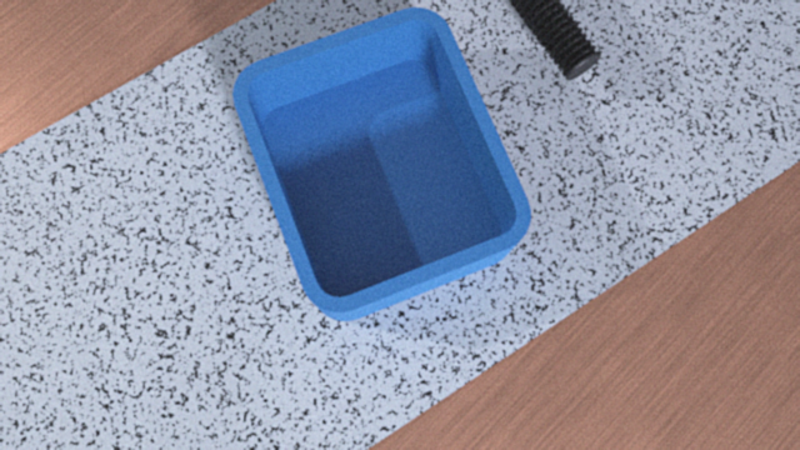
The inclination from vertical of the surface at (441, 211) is 90°.
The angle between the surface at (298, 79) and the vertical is 0°.
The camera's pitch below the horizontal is 77°.
